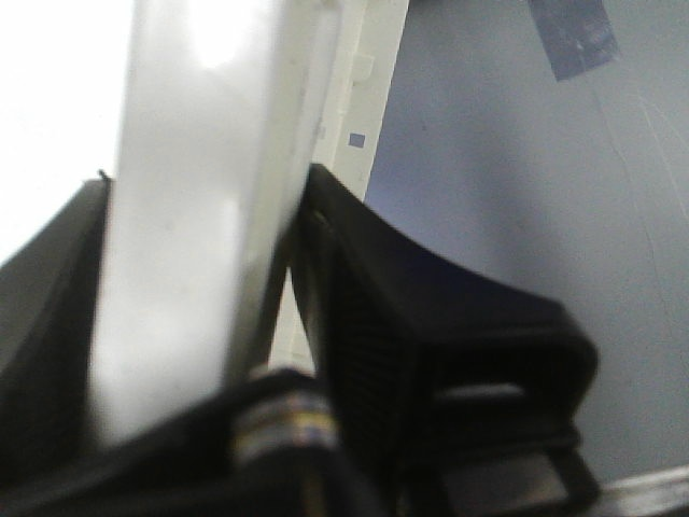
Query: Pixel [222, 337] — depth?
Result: 8.2 cm
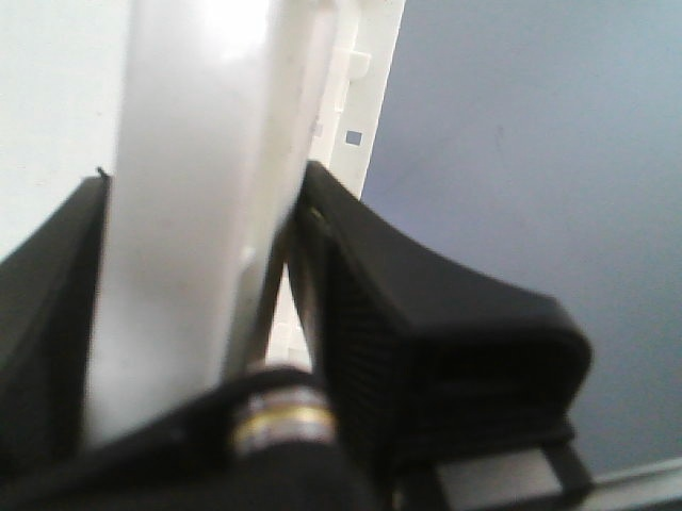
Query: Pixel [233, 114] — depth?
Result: 7.5 cm
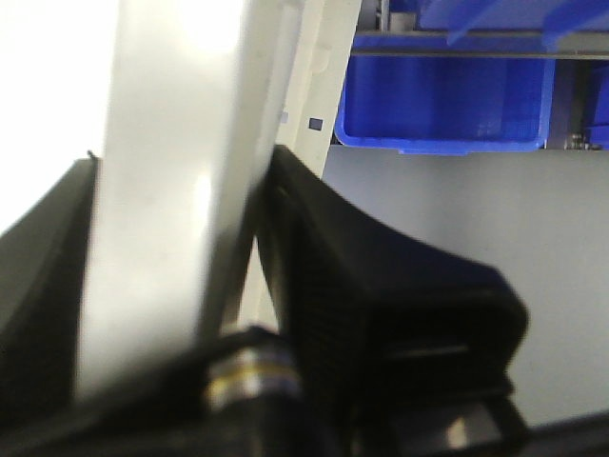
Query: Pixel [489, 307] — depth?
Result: 6.1 cm
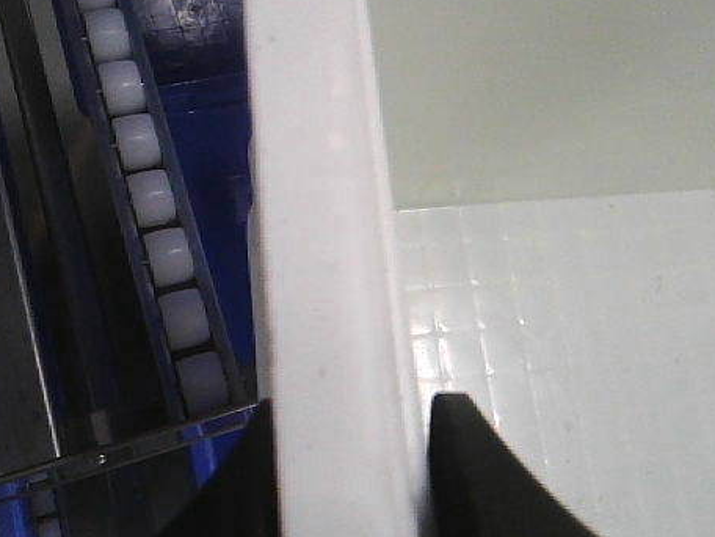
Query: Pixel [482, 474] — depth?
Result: 9.3 cm
